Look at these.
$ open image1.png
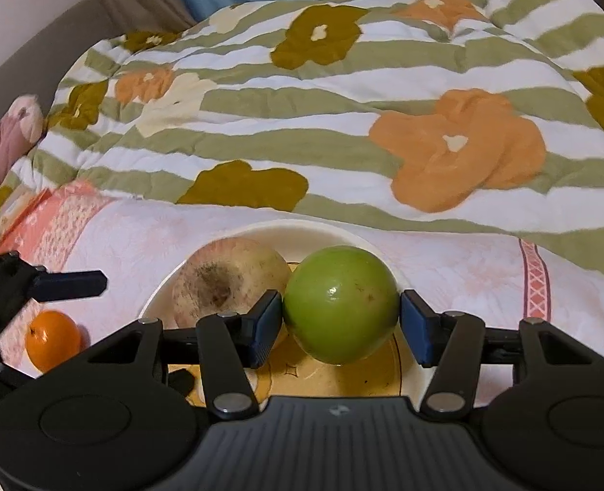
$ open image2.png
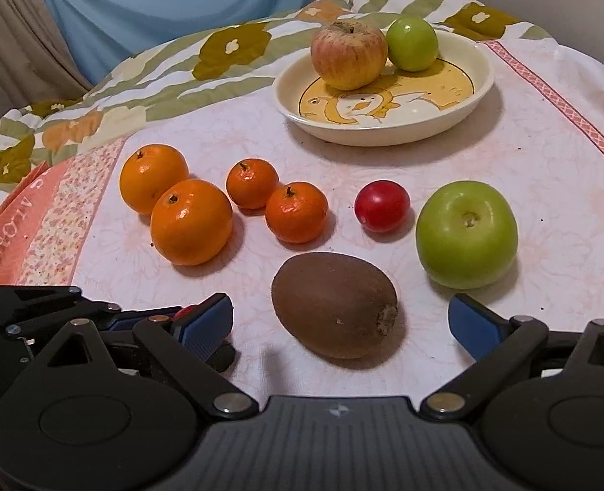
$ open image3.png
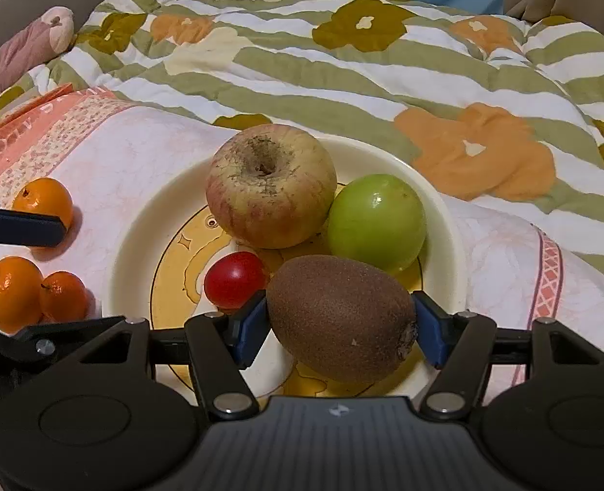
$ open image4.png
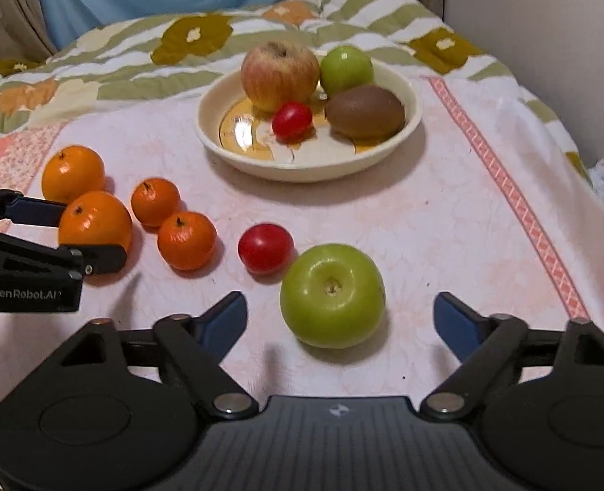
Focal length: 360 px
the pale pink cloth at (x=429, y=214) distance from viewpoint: 0.245 meters.
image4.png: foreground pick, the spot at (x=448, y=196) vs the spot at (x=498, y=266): The spot at (x=498, y=266).
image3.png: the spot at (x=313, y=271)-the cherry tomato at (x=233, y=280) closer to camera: The spot at (x=313, y=271).
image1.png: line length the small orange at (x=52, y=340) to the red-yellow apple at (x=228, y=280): 0.200 meters.
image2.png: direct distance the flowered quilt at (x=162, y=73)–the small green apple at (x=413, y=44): 0.952 meters.
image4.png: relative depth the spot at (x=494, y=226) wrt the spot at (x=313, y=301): 0.068 meters.
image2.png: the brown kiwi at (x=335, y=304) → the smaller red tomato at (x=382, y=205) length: 0.082 meters.
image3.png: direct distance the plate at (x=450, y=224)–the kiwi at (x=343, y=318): 0.099 meters.
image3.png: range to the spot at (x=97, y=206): 0.278 meters.
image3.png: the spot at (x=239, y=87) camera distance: 0.722 meters.
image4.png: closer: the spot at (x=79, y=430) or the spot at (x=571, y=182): The spot at (x=79, y=430).
